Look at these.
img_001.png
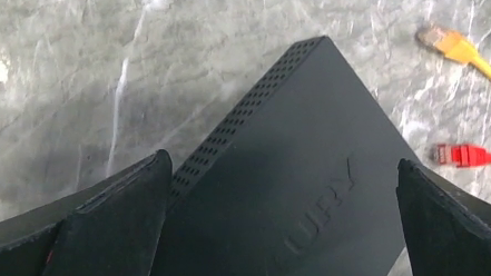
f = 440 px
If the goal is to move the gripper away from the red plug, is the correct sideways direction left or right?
left
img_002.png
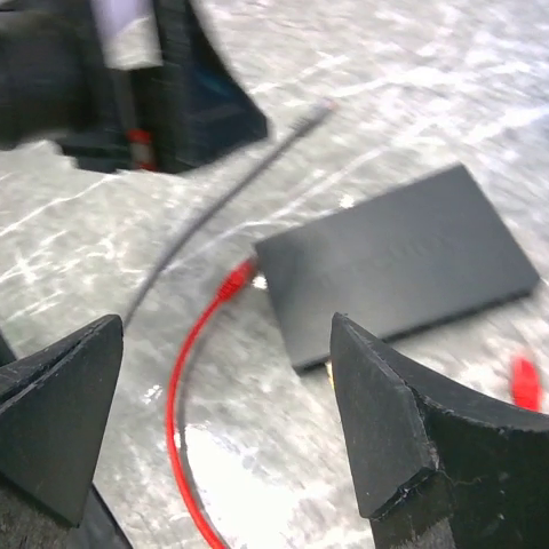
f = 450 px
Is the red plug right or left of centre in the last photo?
right
